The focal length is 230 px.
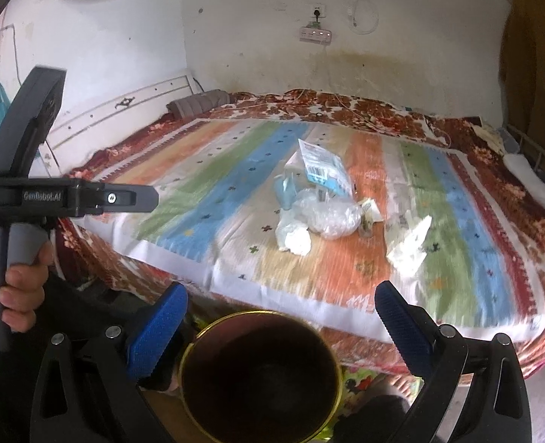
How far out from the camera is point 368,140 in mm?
812

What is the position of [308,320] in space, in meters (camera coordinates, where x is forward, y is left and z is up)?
(0.344, -0.057, -0.158)

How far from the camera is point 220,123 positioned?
106.1 centimetres

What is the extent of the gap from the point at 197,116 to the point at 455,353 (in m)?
1.426

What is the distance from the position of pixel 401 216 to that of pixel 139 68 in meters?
1.579

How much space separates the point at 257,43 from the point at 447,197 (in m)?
1.355

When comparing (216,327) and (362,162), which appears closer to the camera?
(216,327)

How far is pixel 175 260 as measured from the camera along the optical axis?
16.31 inches

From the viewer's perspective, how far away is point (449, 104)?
893 millimetres

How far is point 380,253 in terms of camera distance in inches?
14.99

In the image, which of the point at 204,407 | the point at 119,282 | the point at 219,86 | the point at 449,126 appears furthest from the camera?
the point at 219,86

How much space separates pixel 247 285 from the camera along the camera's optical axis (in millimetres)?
368

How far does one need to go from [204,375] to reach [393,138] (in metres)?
1.042

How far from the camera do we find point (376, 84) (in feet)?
3.407

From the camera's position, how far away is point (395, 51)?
2.849 ft

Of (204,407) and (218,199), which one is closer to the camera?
(204,407)

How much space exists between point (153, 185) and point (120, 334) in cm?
62.8

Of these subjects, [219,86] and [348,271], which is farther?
[219,86]

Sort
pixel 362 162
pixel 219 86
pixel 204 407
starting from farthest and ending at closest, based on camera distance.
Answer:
1. pixel 219 86
2. pixel 362 162
3. pixel 204 407

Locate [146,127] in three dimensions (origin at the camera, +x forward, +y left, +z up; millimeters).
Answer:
(1101, 718, 531)

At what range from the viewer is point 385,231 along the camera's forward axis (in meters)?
0.399

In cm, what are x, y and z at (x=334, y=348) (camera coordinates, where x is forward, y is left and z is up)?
(34.7, -10.4, -21.8)

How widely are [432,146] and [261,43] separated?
3.738 feet
